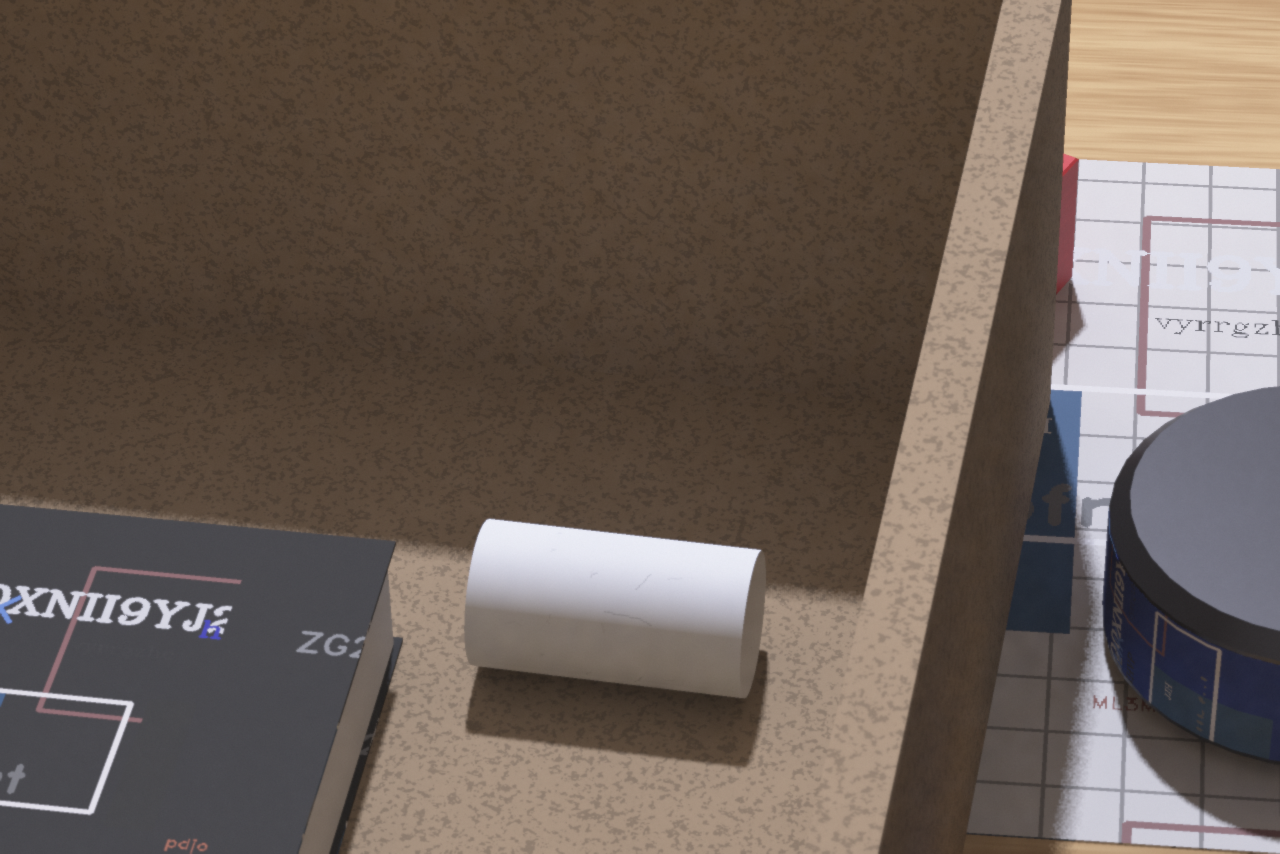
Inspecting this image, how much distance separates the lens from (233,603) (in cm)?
82.9

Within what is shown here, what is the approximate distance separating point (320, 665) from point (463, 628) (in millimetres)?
54

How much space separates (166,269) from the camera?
0.931 m

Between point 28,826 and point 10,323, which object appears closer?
point 28,826

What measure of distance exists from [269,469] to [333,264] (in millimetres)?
50

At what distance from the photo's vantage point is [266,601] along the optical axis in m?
0.829

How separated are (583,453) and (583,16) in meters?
0.098

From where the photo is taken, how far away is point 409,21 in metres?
0.875

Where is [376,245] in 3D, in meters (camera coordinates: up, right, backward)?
(0.039, -0.057, -0.915)

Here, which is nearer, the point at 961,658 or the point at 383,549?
the point at 961,658

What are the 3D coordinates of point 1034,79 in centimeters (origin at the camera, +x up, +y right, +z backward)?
(6.6, 7.5, -80.4)

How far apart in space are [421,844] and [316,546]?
6.7cm

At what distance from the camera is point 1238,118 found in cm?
99.9

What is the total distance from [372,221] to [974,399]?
217 millimetres

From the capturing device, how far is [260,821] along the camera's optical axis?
30.78 inches

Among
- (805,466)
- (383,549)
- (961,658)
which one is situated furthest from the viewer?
(805,466)

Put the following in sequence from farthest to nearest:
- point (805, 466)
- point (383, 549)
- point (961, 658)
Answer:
1. point (805, 466)
2. point (383, 549)
3. point (961, 658)

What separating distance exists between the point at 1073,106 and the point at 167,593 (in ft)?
0.930

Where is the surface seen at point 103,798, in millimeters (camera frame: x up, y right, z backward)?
(-69, -100, -787)

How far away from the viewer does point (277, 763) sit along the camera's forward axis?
31.24 inches

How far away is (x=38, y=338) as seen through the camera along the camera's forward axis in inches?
36.94

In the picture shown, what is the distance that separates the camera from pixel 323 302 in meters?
0.928
